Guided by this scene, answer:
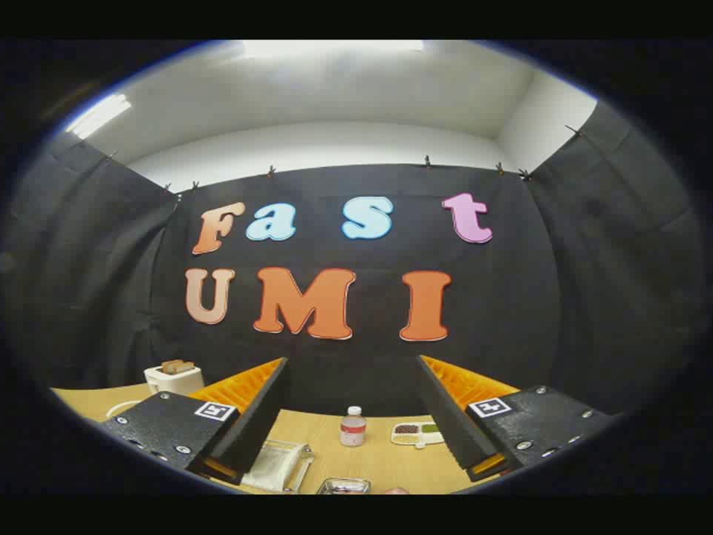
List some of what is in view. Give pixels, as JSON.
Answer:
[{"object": "clear container", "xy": [344, 487]}]

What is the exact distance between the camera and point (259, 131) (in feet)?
4.956

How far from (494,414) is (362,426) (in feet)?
2.238

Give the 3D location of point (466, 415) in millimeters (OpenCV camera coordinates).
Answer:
(44, 65, 70)

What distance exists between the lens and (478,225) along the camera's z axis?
773 millimetres

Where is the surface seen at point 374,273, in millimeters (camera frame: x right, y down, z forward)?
(60, 24, 801)

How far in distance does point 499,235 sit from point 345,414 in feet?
3.018

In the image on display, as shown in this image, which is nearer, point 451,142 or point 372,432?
point 372,432

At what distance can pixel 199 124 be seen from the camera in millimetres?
1358

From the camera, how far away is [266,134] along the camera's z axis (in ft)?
4.926

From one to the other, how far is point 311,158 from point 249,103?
2.579 feet

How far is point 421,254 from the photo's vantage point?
78.9 centimetres

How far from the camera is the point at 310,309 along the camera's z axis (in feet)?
2.649

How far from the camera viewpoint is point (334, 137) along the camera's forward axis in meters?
1.483

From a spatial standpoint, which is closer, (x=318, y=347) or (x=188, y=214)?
(x=318, y=347)

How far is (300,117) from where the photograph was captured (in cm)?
150.7

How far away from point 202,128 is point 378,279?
2045 mm

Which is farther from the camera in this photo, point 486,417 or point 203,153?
point 203,153
